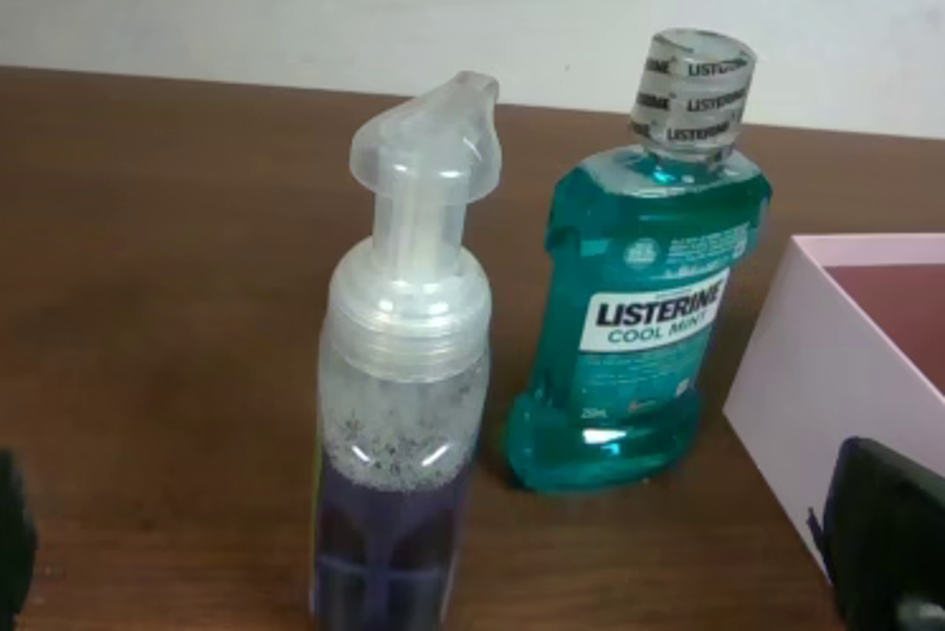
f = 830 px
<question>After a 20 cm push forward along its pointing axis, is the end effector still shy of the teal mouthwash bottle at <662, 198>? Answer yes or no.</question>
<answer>No</answer>
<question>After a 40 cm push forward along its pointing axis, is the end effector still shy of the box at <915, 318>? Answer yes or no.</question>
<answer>No</answer>
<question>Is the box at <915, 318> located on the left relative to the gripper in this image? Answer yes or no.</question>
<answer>No</answer>
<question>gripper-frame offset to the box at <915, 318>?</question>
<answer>Right: 19.3 cm; down: 11.7 cm; forward: 20.5 cm</answer>
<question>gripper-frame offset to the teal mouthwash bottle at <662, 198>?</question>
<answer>Right: 6.8 cm; down: 3.7 cm; forward: 15.0 cm</answer>
